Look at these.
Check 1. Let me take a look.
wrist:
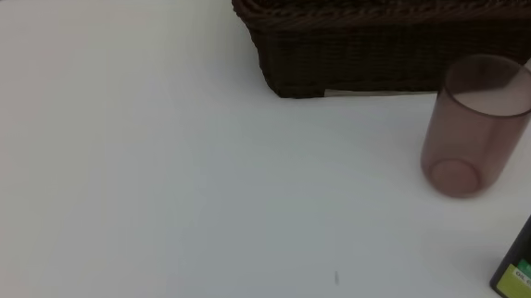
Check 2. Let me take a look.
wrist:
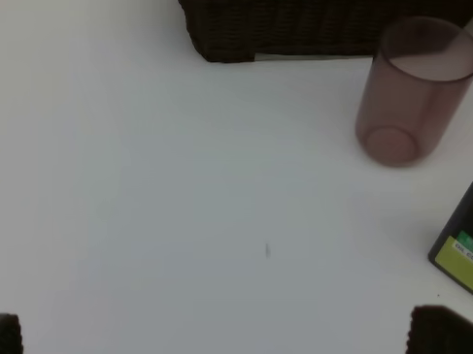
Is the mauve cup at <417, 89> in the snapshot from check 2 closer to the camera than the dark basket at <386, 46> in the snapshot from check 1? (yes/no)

yes

